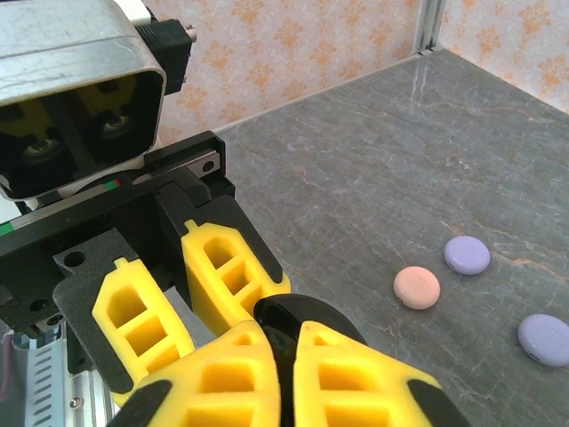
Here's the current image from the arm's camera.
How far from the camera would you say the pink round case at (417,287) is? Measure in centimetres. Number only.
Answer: 38.1
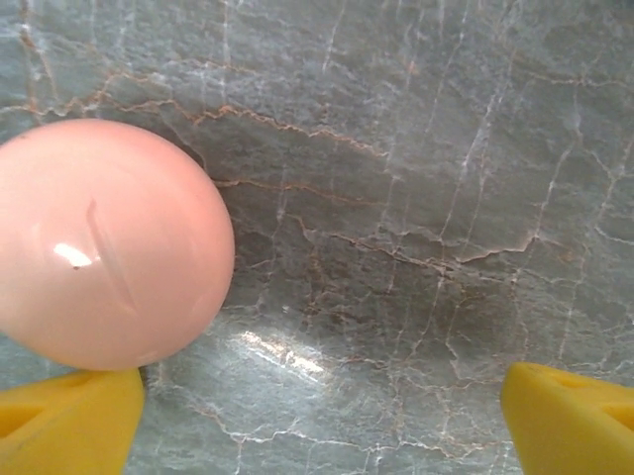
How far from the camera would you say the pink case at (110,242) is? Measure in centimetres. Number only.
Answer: 7.1
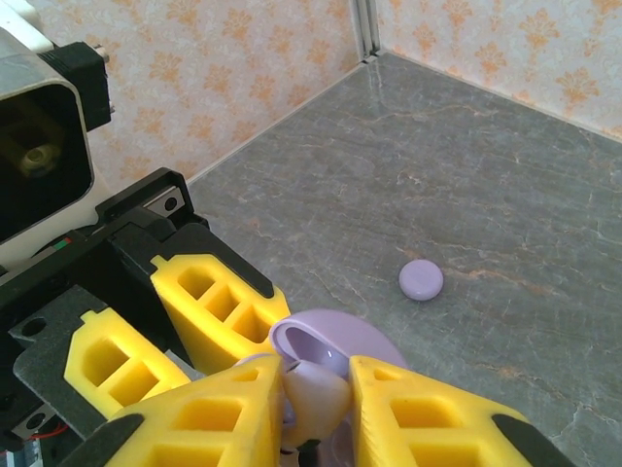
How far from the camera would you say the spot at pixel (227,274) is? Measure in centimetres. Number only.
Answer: 12.5
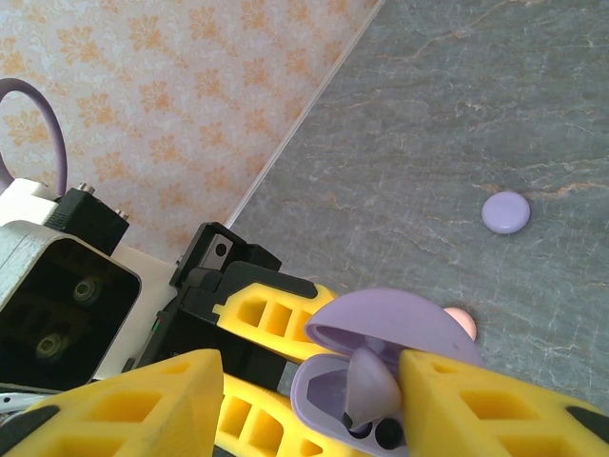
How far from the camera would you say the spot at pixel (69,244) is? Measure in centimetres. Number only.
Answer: 10.6
